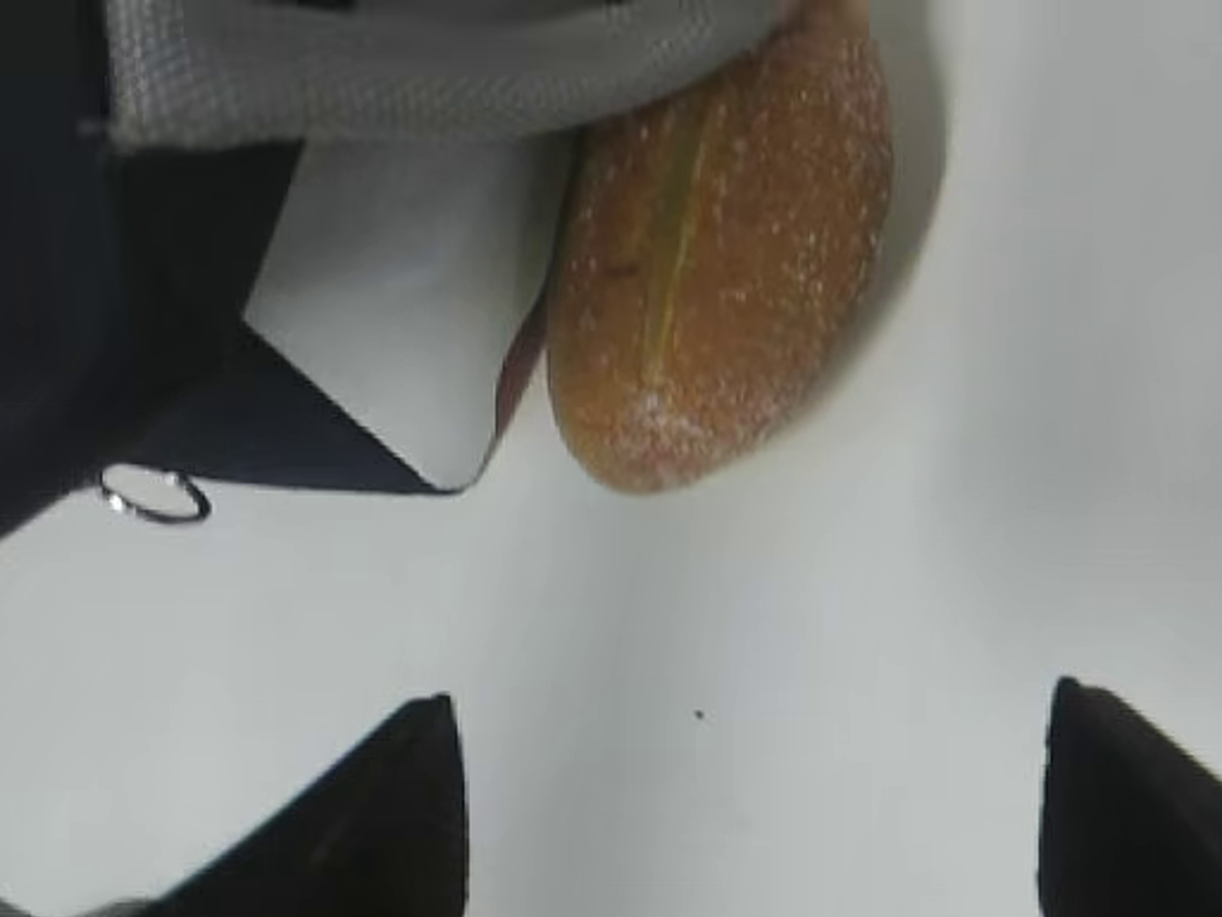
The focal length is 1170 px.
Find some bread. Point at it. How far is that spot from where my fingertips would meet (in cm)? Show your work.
Where the fingertips would meet: at (749, 773), depth ≈ 12.1 cm
Bread: at (725, 213), depth ≈ 23.0 cm
Ahead = object depth - fingertip depth = 23.0 - 12.1 = 10.9 cm
Right of the fingertips ≈ -0.6 cm
Down from the fingertips ≈ -8.7 cm
Distance = √(ahead² + right² + down²) = √(10.9² + (-0.6)² + (-8.7)²) = 14.0 cm
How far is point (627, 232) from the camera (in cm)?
23.3
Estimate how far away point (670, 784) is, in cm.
29.4
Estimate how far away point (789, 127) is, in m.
0.223
